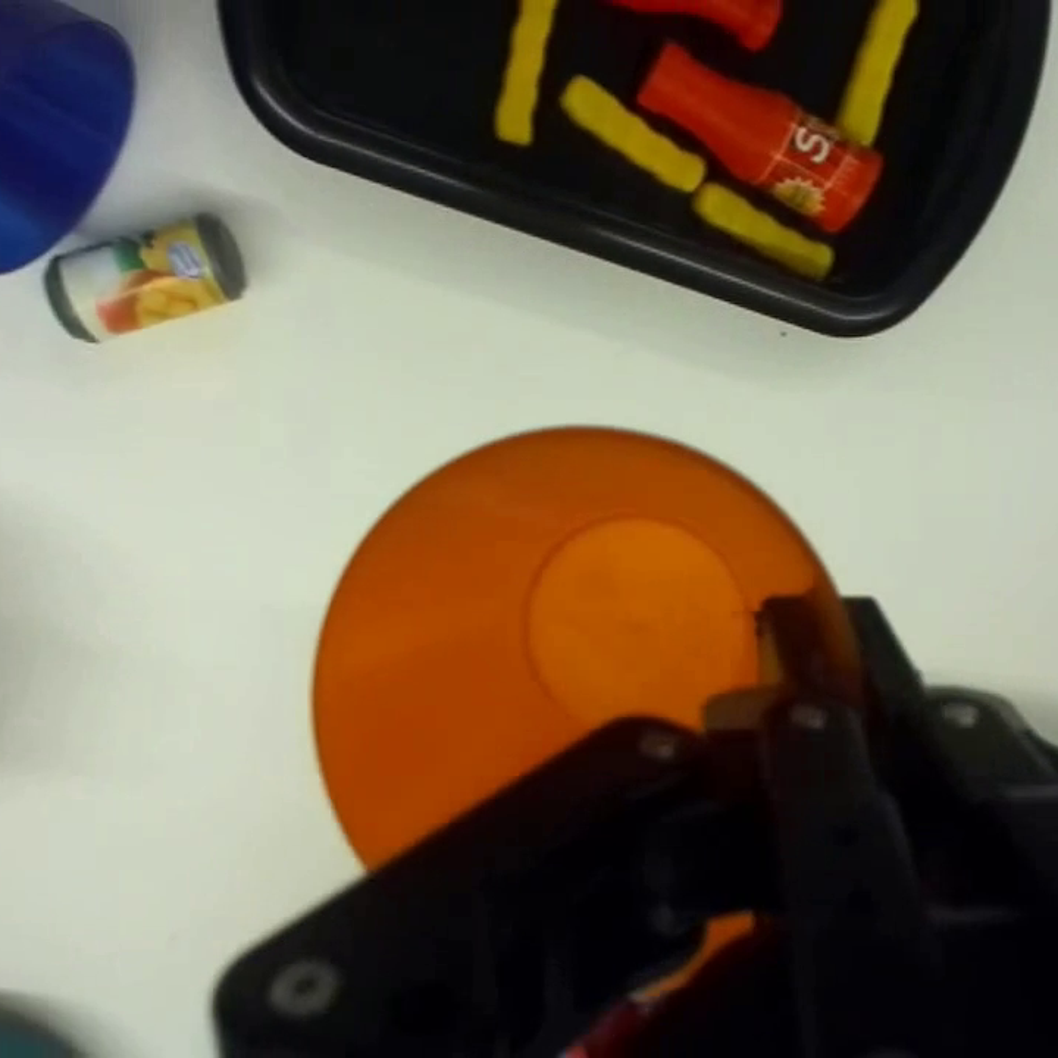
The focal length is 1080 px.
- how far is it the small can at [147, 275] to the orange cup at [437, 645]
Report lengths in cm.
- around 20.5 centimetres
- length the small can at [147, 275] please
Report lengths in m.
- around 0.058 metres
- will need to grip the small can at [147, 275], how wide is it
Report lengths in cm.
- around 2.7 centimetres
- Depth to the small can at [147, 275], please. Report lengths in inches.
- around 12.7 inches
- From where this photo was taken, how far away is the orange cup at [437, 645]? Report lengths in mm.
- around 180 millimetres
